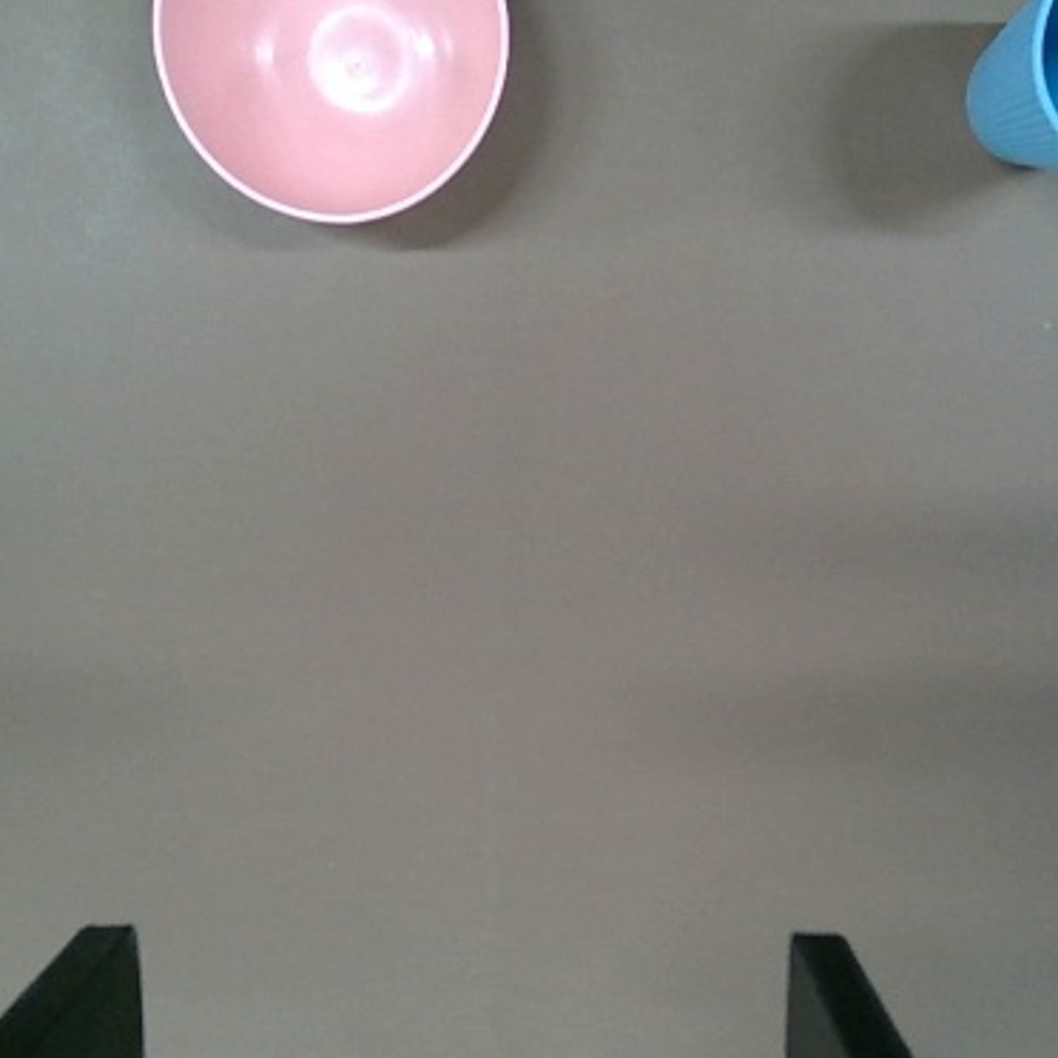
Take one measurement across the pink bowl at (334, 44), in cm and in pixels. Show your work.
Actual span ≈ 13.6 cm
Opposite edges: (152, 46), (510, 46)
Span in the image = 510 − 152 = 358 px
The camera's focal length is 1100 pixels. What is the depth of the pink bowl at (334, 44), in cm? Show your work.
Distance = focal length × actual span / span in the image = 1100 × 13.6 / 358 = 41.8 cm
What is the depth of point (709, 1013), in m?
0.569
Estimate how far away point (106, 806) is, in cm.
55.1
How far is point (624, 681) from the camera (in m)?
0.527
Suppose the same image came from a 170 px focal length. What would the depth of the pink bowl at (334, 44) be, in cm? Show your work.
Distance = focal length × actual span / span in the image = 170 × 13.6 / 358 = 6.5 cm
